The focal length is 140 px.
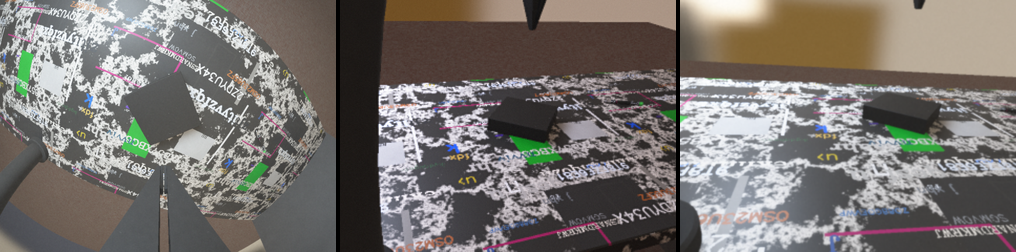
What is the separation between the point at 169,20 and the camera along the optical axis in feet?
0.74

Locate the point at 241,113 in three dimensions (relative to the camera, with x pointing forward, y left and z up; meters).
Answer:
(0.313, -0.177, 0.031)

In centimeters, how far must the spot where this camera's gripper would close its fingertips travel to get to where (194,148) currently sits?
23.5

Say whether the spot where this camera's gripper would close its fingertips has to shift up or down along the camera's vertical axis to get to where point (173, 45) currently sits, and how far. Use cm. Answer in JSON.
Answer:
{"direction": "up", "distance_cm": 19.5}

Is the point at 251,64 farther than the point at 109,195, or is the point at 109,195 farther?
the point at 109,195

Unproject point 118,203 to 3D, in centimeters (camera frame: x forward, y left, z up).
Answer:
(145.7, 58.4, -92.2)

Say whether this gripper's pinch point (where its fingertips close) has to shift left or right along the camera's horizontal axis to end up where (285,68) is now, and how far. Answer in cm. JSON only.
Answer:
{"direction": "right", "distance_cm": 31.5}

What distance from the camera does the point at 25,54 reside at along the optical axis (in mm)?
211

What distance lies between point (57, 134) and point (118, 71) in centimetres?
24.8

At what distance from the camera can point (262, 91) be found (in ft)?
0.96

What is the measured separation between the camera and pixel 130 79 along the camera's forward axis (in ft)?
0.89

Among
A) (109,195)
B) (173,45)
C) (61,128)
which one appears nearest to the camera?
(173,45)

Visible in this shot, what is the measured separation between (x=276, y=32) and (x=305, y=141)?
3.364 ft

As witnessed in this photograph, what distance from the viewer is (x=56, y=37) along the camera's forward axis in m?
0.21

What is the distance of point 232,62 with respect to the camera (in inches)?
10.40

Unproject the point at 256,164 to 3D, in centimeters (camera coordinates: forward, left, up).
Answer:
(38.5, -28.3, -12.2)

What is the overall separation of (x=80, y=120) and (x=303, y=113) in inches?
26.10

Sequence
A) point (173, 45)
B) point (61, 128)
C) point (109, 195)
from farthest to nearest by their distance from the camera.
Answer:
point (109, 195) → point (61, 128) → point (173, 45)

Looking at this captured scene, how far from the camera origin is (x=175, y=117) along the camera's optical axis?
28.0 centimetres

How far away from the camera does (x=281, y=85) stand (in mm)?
285

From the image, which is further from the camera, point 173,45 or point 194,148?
point 194,148

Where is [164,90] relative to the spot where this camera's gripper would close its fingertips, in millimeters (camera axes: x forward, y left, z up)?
(136, 2, 102)

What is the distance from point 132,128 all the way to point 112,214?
6.075ft

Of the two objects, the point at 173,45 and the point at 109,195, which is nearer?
the point at 173,45

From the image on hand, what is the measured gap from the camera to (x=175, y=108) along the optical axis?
0.896 feet

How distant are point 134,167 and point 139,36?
1.026ft

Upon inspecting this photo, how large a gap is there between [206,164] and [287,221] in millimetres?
566
